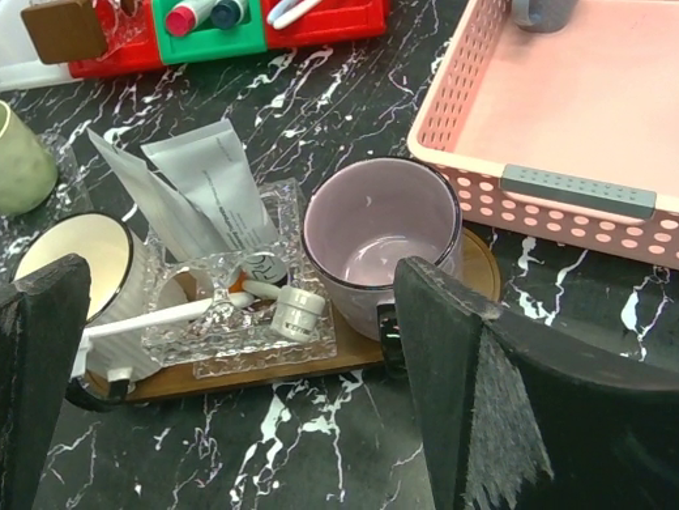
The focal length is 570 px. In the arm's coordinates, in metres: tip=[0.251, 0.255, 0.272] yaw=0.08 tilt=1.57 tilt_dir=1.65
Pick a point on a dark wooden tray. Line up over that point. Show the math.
Dark wooden tray: at (263, 377)
Where the gripper would land: (393, 490)
Gap right in the image ~ -0.072 m
Gap up in the image ~ 0.070 m
Image right, in the arm's axes = (cos(yaw), sin(yaw)) = (cos(0.08), sin(0.08)) = (0.997, 0.080)
Image up, in the arm's axes = (-sin(yaw), cos(yaw)) = (-0.080, 0.997)
Move = gap right * image right + gap up * image up = -0.072 * (0.997, 0.080) + 0.070 * (-0.080, 0.997) = (-0.077, 0.064) m
Target = tip + move = (0.251, 0.255) + (-0.077, 0.064) = (0.174, 0.319) m
Distance to move = sqrt((-0.077)**2 + 0.064**2) = 0.100 m
Lined up to begin with (within 0.02 m)? 0.100 >= 0.02, so no
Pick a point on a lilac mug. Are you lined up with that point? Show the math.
Lilac mug: at (380, 228)
Where the gripper would land: (393, 490)
Gap right in the image ~ 0.023 m (measured in the arm's xy plane; from this camera angle, the point appears left of the landing spot)
Gap up in the image ~ 0.147 m
Image right, in the arm's axes = (cos(yaw), sin(yaw)) = (cos(0.08), sin(0.08)) = (0.997, 0.080)
Image up, in the arm's axes = (-sin(yaw), cos(yaw)) = (-0.080, 0.997)
Move = gap right * image right + gap up * image up = 0.023 * (0.997, 0.080) + 0.147 * (-0.080, 0.997) = (0.011, 0.148) m
Target = tip + move = (0.251, 0.255) + (0.011, 0.148) = (0.262, 0.403) m
Distance to move = sqrt(0.011**2 + 0.148**2) = 0.148 m
Lined up (within 0.02 m)? 0.148 >= 0.02, so no
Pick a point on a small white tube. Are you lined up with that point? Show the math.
Small white tube: at (299, 311)
Where the gripper would land: (393, 490)
Gap right in the image ~ -0.018 m
Gap up in the image ~ 0.055 m
Image right, in the arm's axes = (cos(yaw), sin(yaw)) = (cos(0.08), sin(0.08)) = (0.997, 0.080)
Image up, in the arm's axes = (-sin(yaw), cos(yaw)) = (-0.080, 0.997)
Move = gap right * image right + gap up * image up = -0.018 * (0.997, 0.080) + 0.055 * (-0.080, 0.997) = (-0.022, 0.053) m
Target = tip + move = (0.251, 0.255) + (-0.022, 0.053) = (0.229, 0.308) m
Distance to move = sqrt((-0.022)**2 + 0.053**2) = 0.057 m
Lined up (within 0.02 m)? 0.057 >= 0.02, so no
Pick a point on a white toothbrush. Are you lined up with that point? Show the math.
White toothbrush: at (146, 321)
Where the gripper would land: (393, 490)
Gap right in the image ~ -0.108 m
Gap up in the image ~ 0.070 m
Image right, in the arm's axes = (cos(yaw), sin(yaw)) = (cos(0.08), sin(0.08)) = (0.997, 0.080)
Image up, in the arm's axes = (-sin(yaw), cos(yaw)) = (-0.080, 0.997)
Move = gap right * image right + gap up * image up = -0.108 * (0.997, 0.080) + 0.070 * (-0.080, 0.997) = (-0.113, 0.061) m
Target = tip + move = (0.251, 0.255) + (-0.113, 0.061) = (0.138, 0.316) m
Distance to move = sqrt((-0.113)**2 + 0.061**2) = 0.128 m
Lined up (within 0.02 m)? 0.128 >= 0.02, so no
